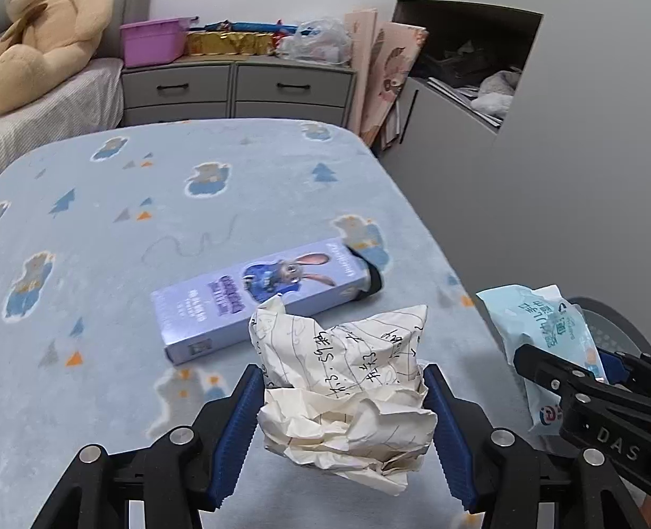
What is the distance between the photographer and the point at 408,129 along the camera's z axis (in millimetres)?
1185

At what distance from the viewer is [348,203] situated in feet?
1.239

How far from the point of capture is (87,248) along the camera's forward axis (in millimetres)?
262

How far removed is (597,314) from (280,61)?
4.186ft

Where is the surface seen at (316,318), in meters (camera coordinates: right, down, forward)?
(-0.007, 0.041, 0.247)

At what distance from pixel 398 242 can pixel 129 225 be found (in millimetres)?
283

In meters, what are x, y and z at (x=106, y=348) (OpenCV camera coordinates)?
(-0.162, 0.056, 0.195)

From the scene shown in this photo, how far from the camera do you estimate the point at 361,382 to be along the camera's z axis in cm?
9.6

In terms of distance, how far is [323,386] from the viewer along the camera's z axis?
0.097 meters

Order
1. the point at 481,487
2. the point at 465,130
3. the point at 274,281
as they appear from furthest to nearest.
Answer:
the point at 465,130 > the point at 274,281 > the point at 481,487

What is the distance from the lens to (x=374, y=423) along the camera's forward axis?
0.086m

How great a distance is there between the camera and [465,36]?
3.699ft

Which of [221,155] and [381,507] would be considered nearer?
[381,507]

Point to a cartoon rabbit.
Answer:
(260,297)

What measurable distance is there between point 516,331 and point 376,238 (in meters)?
0.194

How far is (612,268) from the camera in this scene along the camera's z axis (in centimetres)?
40.8

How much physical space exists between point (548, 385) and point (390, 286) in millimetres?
173

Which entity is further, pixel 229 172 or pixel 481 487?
pixel 229 172
